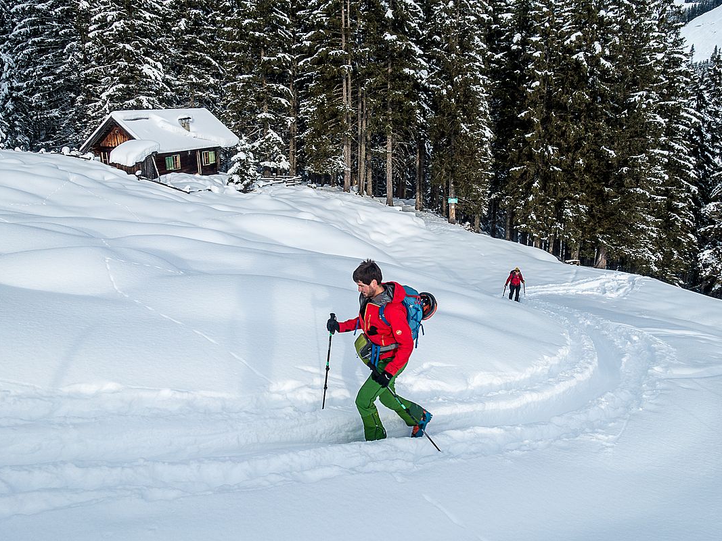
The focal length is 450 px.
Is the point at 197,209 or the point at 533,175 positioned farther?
the point at 533,175

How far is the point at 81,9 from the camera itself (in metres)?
31.5

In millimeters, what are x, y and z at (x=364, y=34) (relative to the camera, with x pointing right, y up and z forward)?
(185, 14677, 27720)

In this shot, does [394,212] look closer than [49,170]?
No

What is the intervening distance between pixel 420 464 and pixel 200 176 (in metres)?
28.2

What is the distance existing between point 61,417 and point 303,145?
32058mm

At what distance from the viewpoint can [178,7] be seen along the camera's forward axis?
38.0 metres

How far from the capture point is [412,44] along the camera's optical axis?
1061 inches

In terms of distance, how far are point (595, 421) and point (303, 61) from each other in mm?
30088

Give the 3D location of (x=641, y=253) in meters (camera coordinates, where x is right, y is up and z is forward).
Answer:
(15.97, 0.98, 25.94)

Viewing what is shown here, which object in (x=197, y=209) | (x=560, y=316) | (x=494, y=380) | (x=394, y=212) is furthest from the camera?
(x=394, y=212)

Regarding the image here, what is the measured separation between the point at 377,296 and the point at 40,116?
4326cm

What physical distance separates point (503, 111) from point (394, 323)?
98.5 ft

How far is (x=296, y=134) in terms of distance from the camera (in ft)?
115

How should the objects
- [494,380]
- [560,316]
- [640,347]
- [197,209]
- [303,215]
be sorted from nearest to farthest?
[494,380], [640,347], [560,316], [197,209], [303,215]

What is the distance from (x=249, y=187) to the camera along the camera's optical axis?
25454mm

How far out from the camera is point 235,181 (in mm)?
25091

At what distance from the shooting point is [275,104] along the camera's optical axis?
32.8 m

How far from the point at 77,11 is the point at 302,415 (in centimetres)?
3920

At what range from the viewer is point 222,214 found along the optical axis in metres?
15.4

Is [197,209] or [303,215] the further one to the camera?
[303,215]

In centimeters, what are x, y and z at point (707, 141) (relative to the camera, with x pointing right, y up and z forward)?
(2318, 864, 3057)

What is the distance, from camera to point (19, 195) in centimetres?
1197
